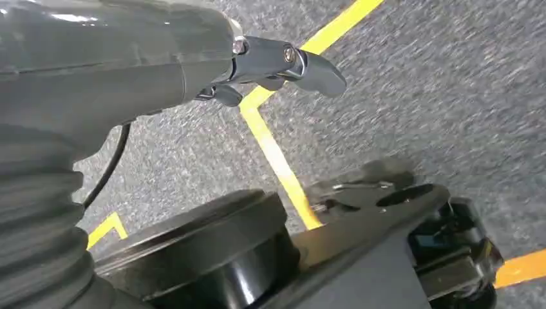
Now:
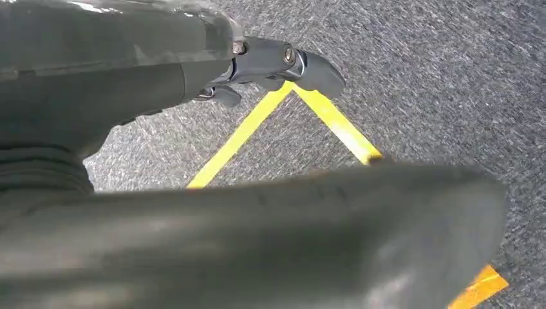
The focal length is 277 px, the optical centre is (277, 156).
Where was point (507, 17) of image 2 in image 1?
out of view
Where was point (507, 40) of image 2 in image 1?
out of view
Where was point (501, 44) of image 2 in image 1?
out of view
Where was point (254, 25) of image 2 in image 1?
out of view
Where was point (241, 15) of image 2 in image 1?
out of view
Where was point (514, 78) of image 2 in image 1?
out of view
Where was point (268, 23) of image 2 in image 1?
out of view
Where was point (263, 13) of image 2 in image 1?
out of view
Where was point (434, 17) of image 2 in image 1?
out of view
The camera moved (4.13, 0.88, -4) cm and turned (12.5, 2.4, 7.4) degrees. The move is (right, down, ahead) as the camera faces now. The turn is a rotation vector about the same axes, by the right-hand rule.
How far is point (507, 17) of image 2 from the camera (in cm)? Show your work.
Same point in image 1: out of view, so can't triangulate
Estimated depth ≈ 51.4 cm
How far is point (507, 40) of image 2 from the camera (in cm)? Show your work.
Same point in image 1: out of view, so can't triangulate
Estimated depth ≈ 51.3 cm
